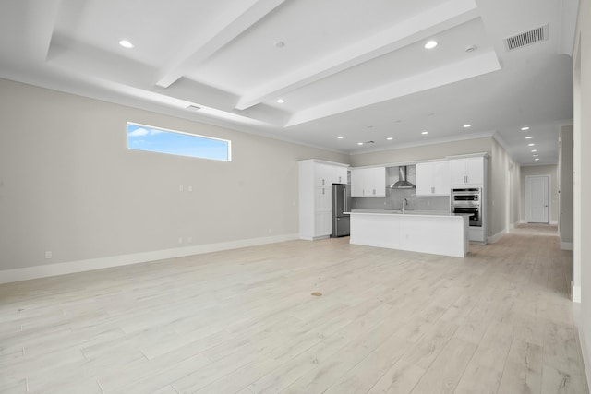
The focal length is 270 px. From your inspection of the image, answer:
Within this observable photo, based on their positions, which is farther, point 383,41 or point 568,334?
point 383,41

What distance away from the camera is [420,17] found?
9.91 ft

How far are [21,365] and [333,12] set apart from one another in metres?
4.17

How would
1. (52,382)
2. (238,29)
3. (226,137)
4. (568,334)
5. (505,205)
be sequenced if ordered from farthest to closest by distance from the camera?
(505,205)
(226,137)
(238,29)
(568,334)
(52,382)

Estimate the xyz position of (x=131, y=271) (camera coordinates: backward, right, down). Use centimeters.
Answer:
(-449, -271, 124)

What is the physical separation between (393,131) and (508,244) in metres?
4.18

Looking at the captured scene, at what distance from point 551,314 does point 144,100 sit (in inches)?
258

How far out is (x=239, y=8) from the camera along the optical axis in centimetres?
279

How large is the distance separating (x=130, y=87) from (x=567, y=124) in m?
9.30

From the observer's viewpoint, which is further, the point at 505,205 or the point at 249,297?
the point at 505,205

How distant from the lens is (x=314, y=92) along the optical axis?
5.39m

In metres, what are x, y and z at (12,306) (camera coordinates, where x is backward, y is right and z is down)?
(-3.02, -3.15, 1.22)

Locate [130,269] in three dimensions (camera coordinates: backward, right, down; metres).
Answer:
(-4.62, -2.80, 1.24)

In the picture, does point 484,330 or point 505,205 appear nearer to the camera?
point 484,330

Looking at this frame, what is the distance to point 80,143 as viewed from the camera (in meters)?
4.57

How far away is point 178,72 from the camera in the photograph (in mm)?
4074

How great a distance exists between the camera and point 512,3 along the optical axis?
2605 mm

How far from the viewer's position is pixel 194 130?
605cm

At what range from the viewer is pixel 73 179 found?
14.7 feet

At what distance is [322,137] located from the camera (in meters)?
7.92

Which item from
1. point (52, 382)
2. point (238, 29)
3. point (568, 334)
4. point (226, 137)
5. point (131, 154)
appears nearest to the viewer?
point (52, 382)

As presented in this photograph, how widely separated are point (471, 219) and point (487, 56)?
466 cm

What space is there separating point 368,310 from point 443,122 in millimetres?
5408
